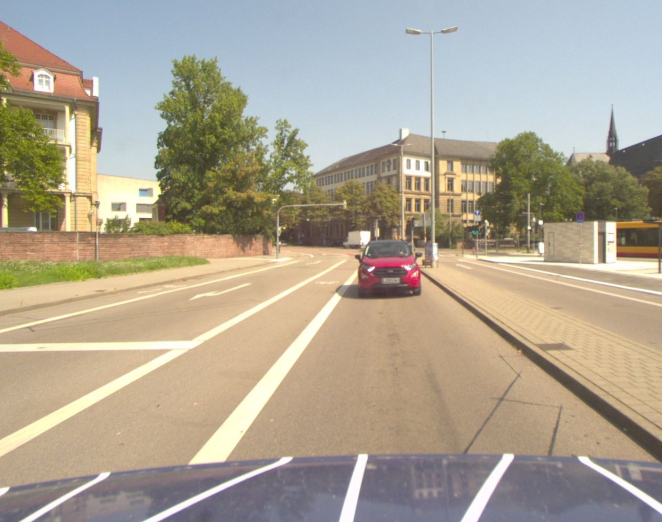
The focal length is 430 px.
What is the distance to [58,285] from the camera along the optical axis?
1700cm

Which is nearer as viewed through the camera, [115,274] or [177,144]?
[115,274]

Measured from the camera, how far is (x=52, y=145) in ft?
112

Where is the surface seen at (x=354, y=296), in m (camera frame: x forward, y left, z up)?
(13.25, -0.76, -1.07)

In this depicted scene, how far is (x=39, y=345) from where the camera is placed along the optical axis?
8.18 m

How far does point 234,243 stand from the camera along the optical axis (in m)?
43.8

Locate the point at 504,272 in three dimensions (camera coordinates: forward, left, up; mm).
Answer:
(22590, -9417, -607)

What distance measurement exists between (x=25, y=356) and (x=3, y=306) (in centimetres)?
641

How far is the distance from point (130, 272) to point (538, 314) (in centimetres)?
1935

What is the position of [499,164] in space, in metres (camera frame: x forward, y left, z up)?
(73.97, -30.35, 17.18)

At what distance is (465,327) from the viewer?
813 cm

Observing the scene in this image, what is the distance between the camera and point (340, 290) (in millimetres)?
14893

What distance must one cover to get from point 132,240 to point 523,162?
62892 millimetres

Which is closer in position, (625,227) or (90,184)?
(625,227)

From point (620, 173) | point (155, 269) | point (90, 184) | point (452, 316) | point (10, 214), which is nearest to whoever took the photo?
point (452, 316)

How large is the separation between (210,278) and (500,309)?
16.1 metres

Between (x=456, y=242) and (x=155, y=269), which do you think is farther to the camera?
(x=456, y=242)

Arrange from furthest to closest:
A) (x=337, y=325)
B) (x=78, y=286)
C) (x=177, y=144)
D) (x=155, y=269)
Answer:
(x=177, y=144), (x=155, y=269), (x=78, y=286), (x=337, y=325)

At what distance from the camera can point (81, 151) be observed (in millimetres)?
43545

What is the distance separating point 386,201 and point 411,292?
220ft

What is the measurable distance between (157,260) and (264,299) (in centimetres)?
1936

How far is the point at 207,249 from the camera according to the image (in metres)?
40.5

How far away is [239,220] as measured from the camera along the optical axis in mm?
43778
